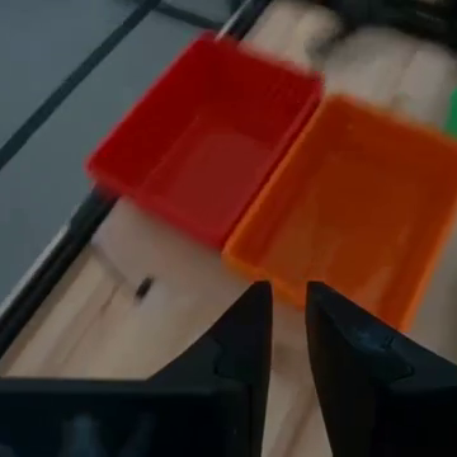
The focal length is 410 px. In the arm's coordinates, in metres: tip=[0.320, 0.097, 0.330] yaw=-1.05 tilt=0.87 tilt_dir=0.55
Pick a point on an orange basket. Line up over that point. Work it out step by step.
Orange basket: pixel (345, 226)
Spot straight below the gripper: (279, 421)
Error right in the image ≈ 0.051 m
Error up in the image ≈ 0.123 m
Image right, in the arm's axes = (cos(yaw), sin(yaw)) = (cos(-1.05), sin(-1.05)) = (0.498, -0.867)
Image up, in the arm's axes = (-sin(yaw), cos(yaw)) = (0.867, 0.498)
Move = error right × image right + error up × image up = 0.051 × (0.498, -0.867) + 0.123 × (0.867, 0.498) = (0.132, 0.017) m
Target = tip + move = (0.320, 0.097) + (0.132, 0.017) = (0.452, 0.114) m
Distance to move = √(0.132² + 0.017²) = 0.133 m
Lined up to begin with (within 0.02 m)? 0.133 ≥ 0.02, so no
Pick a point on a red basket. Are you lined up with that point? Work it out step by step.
Red basket: pixel (187, 158)
Spot straight below the gripper: (279, 421)
Error right in the image ≈ -0.076 m
Error up in the image ≈ 0.190 m
Image right, in the arm's axes = (cos(yaw), sin(yaw)) = (cos(-1.05), sin(-1.05)) = (0.498, -0.867)
Image up, in the arm's axes = (-sin(yaw), cos(yaw)) = (0.867, 0.498)
Move = error right × image right + error up × image up = -0.076 × (0.498, -0.867) + 0.190 × (0.867, 0.498) = (0.127, 0.161) m
Target = tip + move = (0.320, 0.097) + (0.127, 0.161) = (0.447, 0.258) m
Distance to move = √(0.127² + 0.161²) = 0.205 m
Lined up (within 0.02 m)? 0.205 ≥ 0.02, so no
